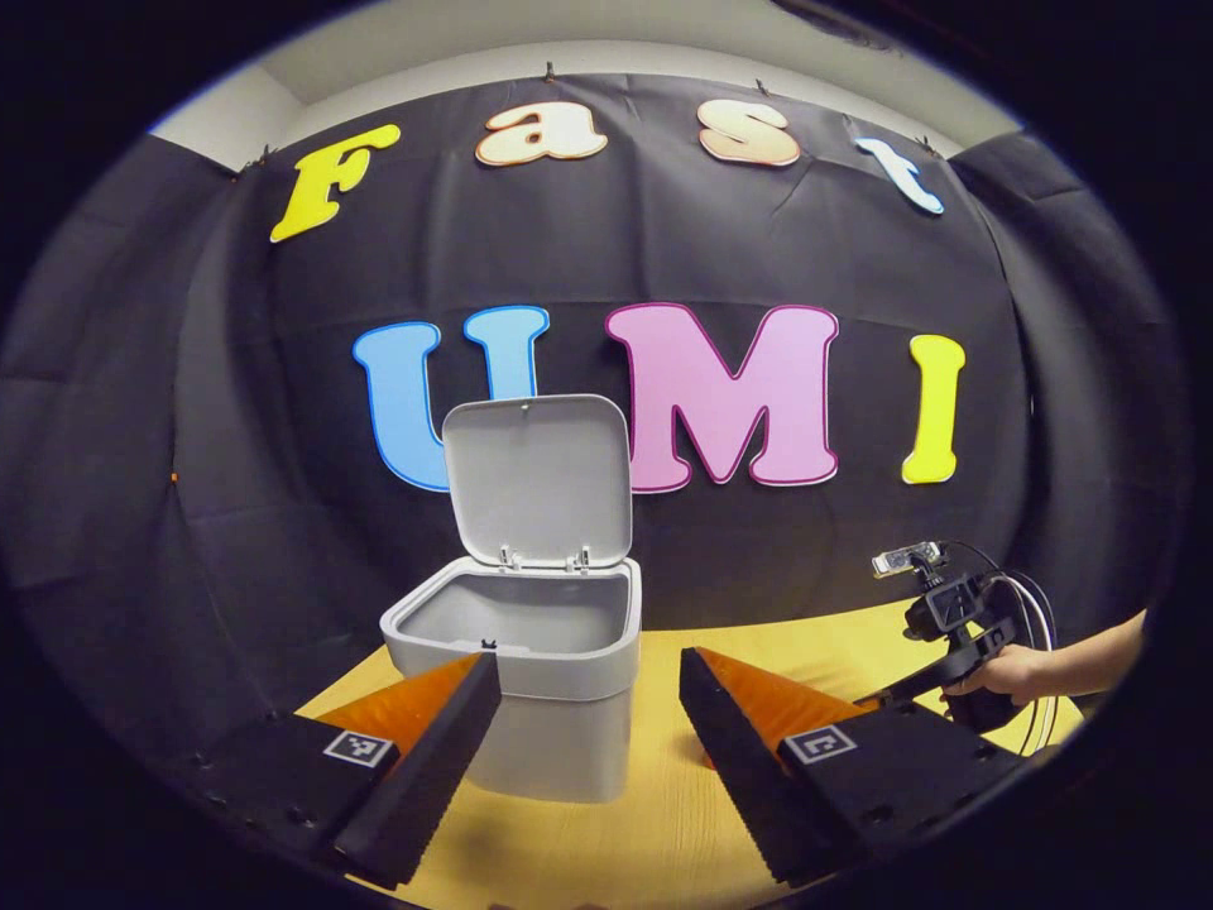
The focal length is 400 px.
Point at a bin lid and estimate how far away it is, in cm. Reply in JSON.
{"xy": [536, 450], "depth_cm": 41.1}
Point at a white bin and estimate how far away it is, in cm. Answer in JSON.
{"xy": [536, 598], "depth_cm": 46.1}
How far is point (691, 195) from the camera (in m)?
0.482
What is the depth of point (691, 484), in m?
0.608
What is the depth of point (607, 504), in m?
0.420
